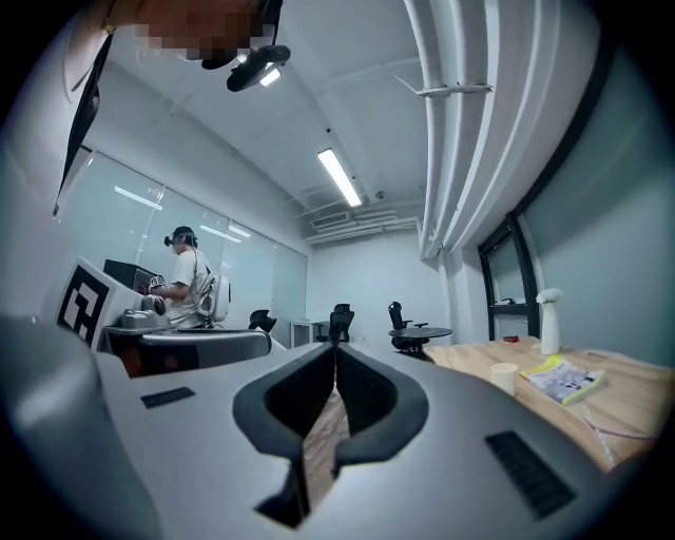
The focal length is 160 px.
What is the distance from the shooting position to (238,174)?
2.308 m

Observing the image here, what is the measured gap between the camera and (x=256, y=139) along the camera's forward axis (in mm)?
1904

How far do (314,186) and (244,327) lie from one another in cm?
285.6

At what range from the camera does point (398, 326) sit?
2418 mm

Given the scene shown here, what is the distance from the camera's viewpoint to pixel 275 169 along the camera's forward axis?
8.277ft

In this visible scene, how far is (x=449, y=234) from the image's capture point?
2.052m

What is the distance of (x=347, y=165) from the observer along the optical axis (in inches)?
93.62

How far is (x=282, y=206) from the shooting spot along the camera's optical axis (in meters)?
3.301

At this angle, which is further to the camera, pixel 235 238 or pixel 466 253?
pixel 235 238

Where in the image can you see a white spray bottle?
(547, 323)

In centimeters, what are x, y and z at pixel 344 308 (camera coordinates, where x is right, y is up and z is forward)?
(10.0, -75.1, 274.9)

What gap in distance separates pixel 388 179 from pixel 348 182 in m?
0.984

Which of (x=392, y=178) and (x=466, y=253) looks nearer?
(x=466, y=253)

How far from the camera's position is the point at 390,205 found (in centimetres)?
311.5

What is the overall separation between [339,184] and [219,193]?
1.856 m

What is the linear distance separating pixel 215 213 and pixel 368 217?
286.6 centimetres

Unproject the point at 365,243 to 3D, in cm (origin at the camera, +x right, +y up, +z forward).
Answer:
(62.6, 53.6, 366.3)

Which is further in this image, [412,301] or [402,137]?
[412,301]
